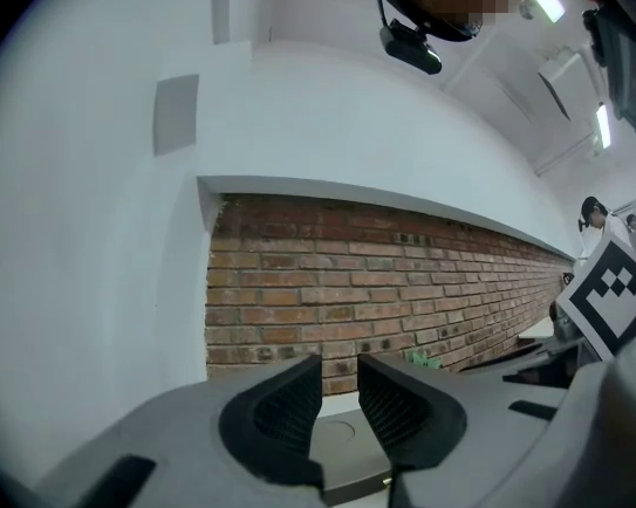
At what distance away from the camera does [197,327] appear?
441 millimetres

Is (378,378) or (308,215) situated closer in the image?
(378,378)

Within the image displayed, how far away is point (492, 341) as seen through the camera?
600 mm

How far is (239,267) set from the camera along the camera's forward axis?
55.1 cm

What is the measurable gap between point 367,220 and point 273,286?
1.428 feet

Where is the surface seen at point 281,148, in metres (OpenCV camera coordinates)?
(-0.122, -0.345, 0.535)

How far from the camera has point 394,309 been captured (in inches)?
22.98

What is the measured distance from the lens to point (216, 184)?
0.517 meters

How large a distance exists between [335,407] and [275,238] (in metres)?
0.560

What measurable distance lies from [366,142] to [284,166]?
0.345 m

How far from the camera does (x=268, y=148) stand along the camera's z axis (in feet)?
1.730

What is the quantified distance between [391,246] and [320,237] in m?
0.291

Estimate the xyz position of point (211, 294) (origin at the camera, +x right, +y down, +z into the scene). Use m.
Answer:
(-0.336, 0.121, 0.509)

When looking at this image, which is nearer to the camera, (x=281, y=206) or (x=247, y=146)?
(x=247, y=146)

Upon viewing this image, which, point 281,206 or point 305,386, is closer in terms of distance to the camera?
point 305,386

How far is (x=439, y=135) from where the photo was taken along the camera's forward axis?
2.552ft

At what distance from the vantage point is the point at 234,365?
449mm
